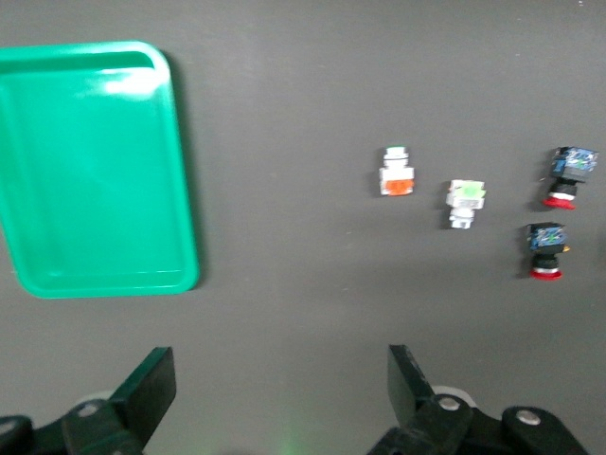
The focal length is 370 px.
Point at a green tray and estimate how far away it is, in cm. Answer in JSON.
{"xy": [96, 215], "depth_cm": 52.4}
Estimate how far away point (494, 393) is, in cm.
58.7
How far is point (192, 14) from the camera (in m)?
0.450
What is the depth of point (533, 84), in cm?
45.9
